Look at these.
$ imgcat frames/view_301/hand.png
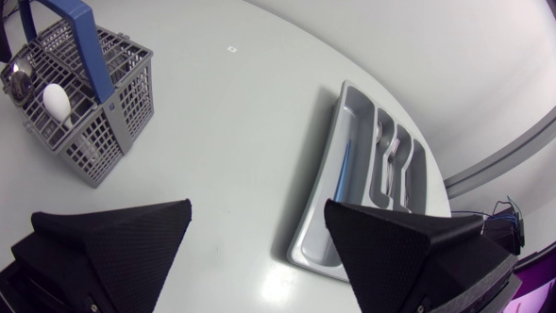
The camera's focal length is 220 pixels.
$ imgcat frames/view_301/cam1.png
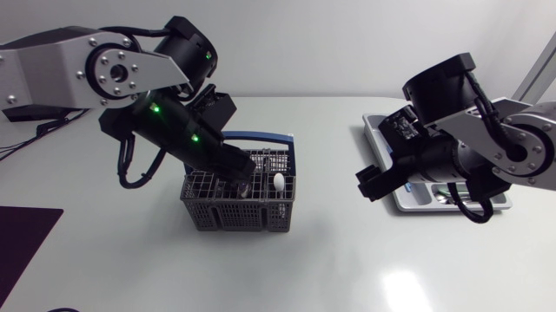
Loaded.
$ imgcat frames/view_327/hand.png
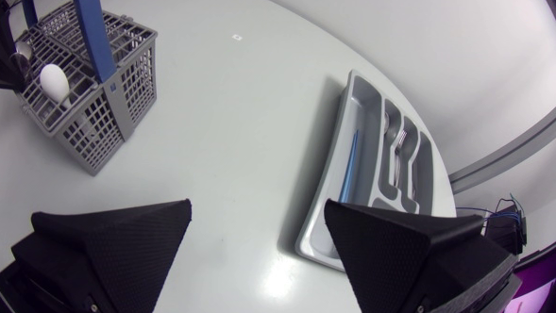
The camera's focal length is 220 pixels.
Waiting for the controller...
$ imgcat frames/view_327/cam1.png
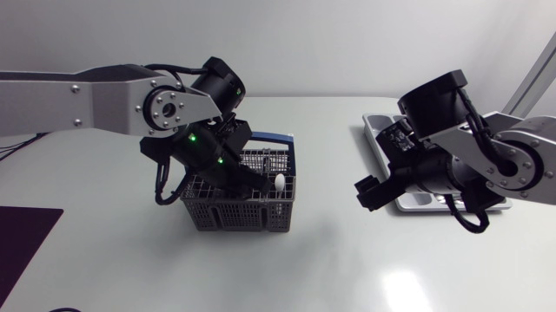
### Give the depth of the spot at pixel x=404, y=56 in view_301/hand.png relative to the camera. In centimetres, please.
52.8 centimetres.

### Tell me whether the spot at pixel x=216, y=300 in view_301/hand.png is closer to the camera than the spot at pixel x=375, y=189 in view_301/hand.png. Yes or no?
Yes.

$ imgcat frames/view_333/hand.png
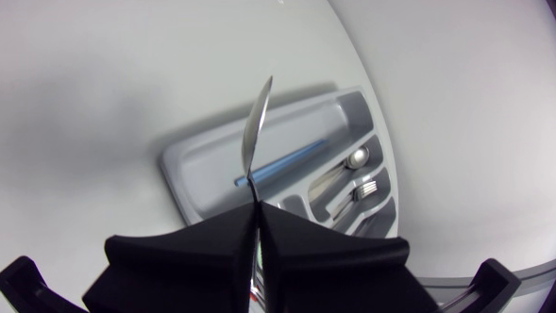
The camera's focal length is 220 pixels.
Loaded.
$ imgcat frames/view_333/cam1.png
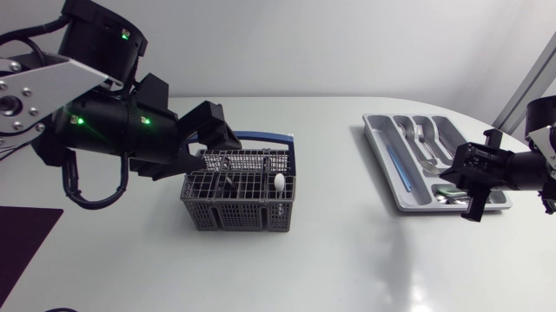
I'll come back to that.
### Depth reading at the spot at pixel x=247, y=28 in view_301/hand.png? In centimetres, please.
45.9 centimetres.

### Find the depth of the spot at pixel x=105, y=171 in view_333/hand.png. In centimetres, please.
14.9 centimetres.

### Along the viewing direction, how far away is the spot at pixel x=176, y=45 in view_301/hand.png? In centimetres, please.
35.0 centimetres.

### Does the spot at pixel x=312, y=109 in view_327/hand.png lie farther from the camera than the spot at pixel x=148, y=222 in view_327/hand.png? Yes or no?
Yes.

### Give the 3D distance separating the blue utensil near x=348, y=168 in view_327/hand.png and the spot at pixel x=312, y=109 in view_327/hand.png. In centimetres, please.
12.2 centimetres.

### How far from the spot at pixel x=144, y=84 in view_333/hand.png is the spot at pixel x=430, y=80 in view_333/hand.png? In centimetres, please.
63.1 centimetres.

